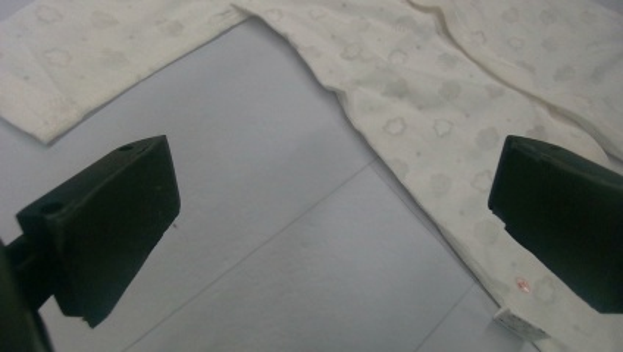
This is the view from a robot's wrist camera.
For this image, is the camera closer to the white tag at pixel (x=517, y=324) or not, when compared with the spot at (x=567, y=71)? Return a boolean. true
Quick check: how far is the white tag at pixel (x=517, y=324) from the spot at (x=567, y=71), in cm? 20.7 centimetres
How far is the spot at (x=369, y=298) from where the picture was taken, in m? 0.172 metres
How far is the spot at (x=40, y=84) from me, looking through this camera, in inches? 7.6 inches
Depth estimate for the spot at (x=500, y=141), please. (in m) 0.217 metres
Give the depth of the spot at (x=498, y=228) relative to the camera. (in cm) 19.4 centimetres
